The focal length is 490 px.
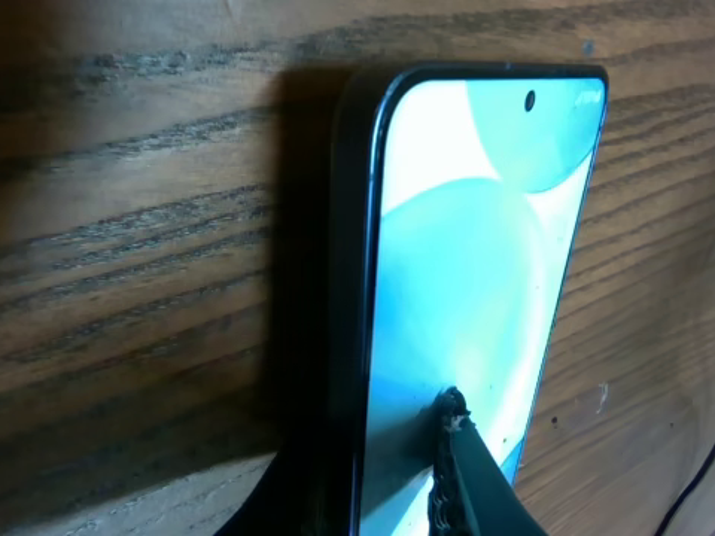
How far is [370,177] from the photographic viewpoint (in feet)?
0.221

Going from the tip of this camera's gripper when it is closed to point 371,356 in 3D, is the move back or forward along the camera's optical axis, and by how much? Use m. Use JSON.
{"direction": "back", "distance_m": 0.017}

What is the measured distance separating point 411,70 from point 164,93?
0.108ft

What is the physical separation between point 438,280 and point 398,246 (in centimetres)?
1.3

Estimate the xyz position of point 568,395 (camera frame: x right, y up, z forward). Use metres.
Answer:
(0.074, -0.045, 0.168)

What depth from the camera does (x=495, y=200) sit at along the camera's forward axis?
0.086 metres

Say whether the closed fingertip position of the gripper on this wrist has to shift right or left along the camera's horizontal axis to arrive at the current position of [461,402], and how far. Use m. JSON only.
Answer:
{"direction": "right", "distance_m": 0.021}

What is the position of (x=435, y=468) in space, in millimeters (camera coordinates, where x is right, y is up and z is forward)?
(14, -35, 83)

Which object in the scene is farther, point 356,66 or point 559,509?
point 559,509

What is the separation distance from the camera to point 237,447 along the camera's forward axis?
0.090 metres

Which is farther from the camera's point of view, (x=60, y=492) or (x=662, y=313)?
(x=662, y=313)

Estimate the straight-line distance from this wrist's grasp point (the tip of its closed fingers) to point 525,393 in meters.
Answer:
0.050

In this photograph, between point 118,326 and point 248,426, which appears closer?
point 118,326

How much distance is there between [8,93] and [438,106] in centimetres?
5.3

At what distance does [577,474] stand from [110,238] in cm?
20.9

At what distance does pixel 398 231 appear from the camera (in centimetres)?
7.3

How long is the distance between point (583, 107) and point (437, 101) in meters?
0.041

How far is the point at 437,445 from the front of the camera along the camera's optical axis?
92mm

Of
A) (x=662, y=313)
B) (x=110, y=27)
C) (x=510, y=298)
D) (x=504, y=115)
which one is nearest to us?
(x=110, y=27)

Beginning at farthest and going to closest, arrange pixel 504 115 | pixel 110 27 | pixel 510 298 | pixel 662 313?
1. pixel 662 313
2. pixel 510 298
3. pixel 504 115
4. pixel 110 27

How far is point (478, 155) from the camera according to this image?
7.9 centimetres

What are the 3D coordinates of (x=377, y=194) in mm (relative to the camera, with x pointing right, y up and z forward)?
(3, 10, 69)

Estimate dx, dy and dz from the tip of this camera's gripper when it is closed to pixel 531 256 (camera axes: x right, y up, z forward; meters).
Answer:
(0.036, 0.036, 0.005)

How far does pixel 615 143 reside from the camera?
0.416ft

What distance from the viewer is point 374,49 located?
0.077 meters

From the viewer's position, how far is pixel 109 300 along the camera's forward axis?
0.067 m
